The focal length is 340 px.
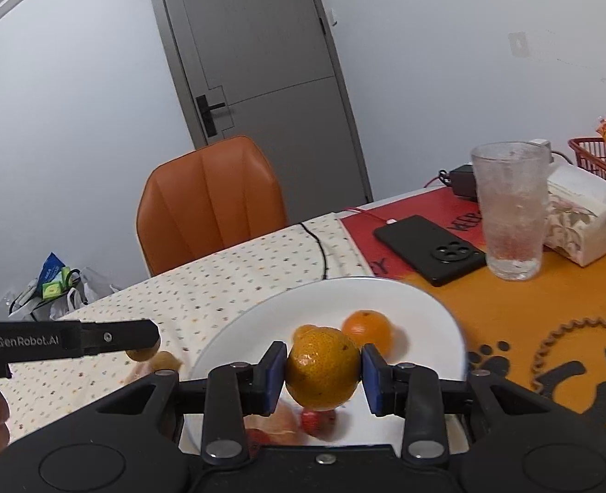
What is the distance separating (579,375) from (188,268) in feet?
1.864

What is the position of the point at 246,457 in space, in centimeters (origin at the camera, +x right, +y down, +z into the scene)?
(-1.1, 3.8, 5.3)

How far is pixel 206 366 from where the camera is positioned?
0.876ft

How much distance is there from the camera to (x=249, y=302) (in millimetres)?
409

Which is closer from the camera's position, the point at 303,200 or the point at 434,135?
the point at 434,135

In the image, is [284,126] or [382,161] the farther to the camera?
[284,126]

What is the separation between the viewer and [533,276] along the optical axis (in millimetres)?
290

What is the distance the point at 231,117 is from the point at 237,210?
958 mm

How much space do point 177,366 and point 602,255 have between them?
471mm

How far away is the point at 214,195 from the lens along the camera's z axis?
105.0 cm

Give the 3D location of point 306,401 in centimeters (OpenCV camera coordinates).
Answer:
(0.1, 5.8, 12.1)

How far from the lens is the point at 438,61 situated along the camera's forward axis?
0.860 m

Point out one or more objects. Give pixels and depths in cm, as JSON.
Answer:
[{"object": "orange", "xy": [323, 368], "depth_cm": 11.9}]

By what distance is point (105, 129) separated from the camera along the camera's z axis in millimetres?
1645

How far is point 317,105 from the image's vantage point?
1.820 m

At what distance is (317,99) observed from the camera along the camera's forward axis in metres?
1.808

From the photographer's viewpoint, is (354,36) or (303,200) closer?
(354,36)

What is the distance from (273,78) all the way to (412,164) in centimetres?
93.0
